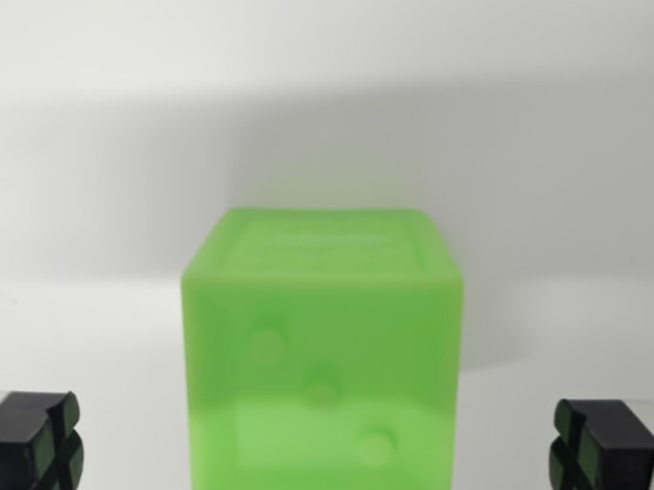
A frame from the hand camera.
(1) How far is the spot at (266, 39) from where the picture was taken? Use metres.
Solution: The camera is 0.149 metres from the spot at (266, 39).
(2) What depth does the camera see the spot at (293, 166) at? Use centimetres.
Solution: It's about 15.8 centimetres away.
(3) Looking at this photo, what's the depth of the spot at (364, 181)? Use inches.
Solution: Somewhere near 6.2 inches.
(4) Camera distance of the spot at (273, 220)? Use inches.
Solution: Roughly 6.0 inches from the viewpoint.
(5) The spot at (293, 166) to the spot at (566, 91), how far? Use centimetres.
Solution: It comes to 7.2 centimetres.
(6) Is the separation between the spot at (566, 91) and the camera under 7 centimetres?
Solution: no
